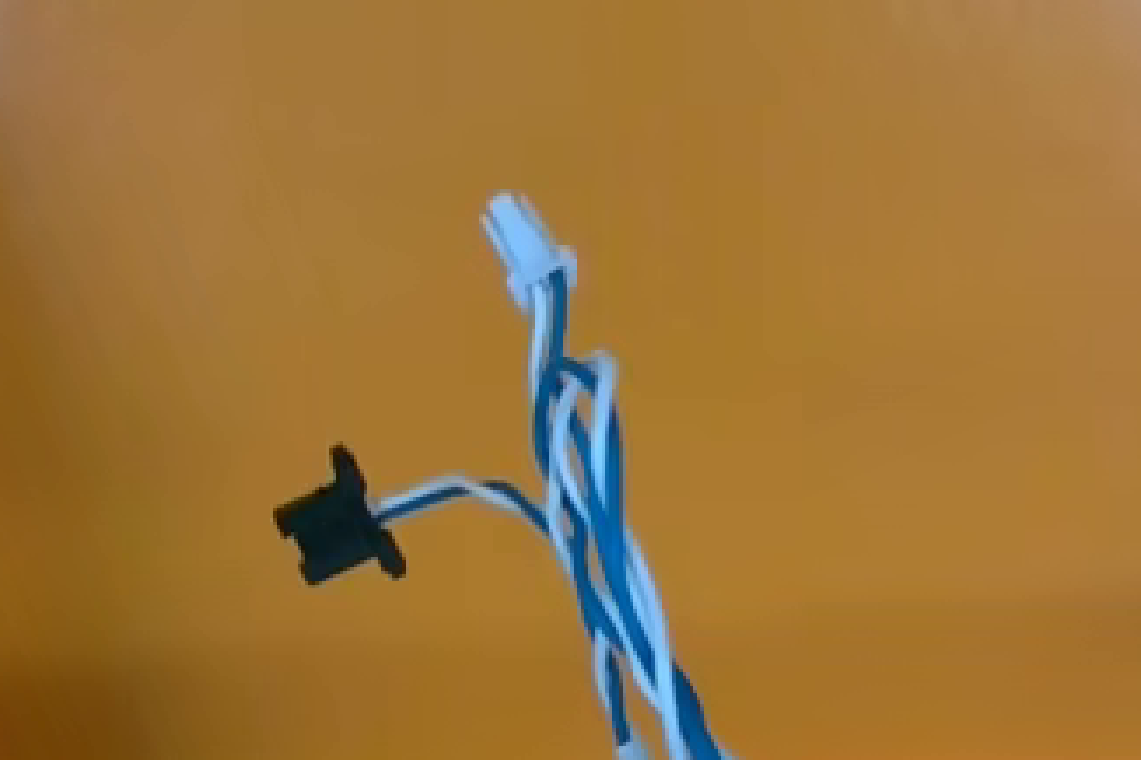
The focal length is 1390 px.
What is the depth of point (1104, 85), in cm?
23.1
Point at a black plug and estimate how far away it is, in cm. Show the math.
Position in the image: (341, 527)
Edge pixels: (297, 546), (369, 510)
Apparent span = √((369 − 297)² + (546 − 510)²) = 80 px
True span ≈ 1.5 cm
Distance from the camera = focal length × true span / apparent span = 1390 × 1.5 / 80 = 26.1 cm
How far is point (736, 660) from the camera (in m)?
0.263
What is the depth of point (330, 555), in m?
0.250
